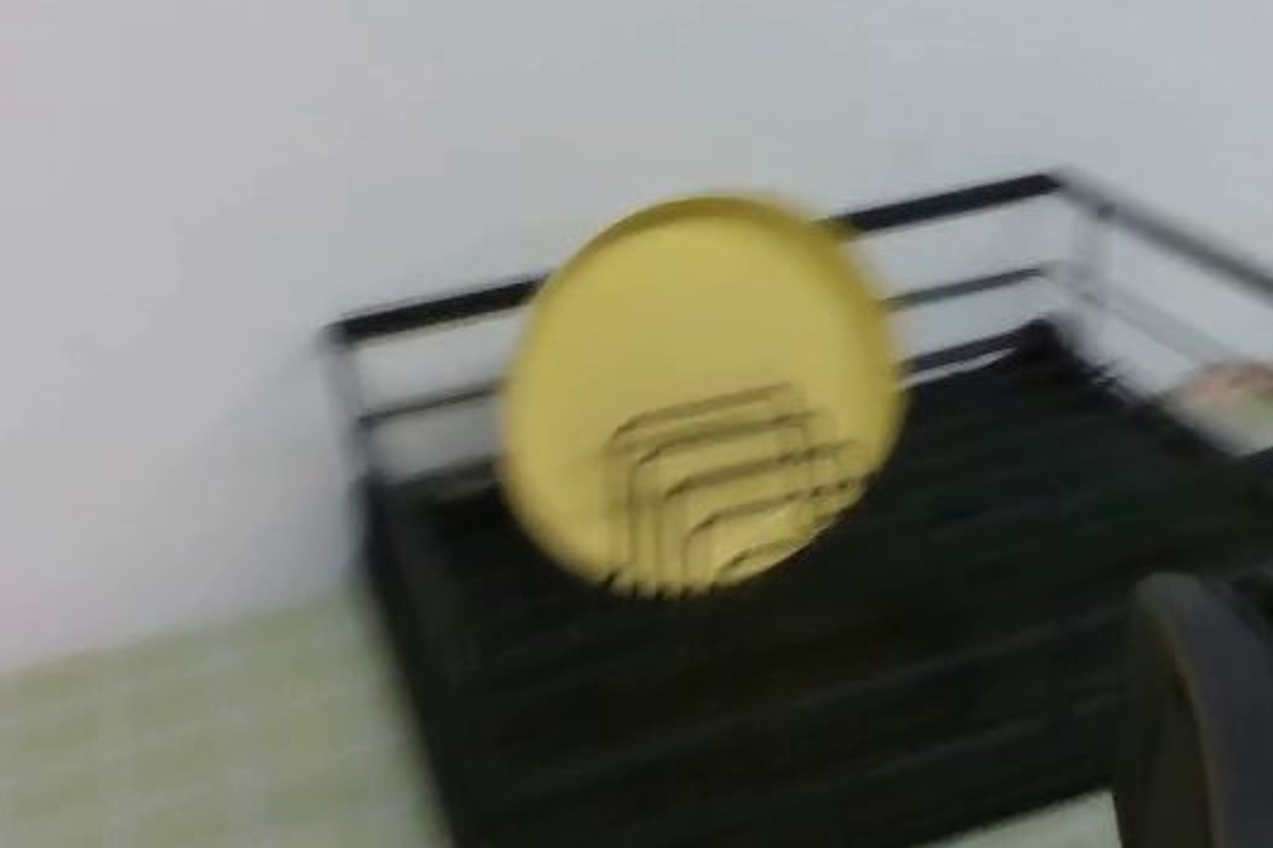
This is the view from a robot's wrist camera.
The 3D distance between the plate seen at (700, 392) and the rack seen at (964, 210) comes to 0.239 metres.
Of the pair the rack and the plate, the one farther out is the rack.
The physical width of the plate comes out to 0.196 metres.
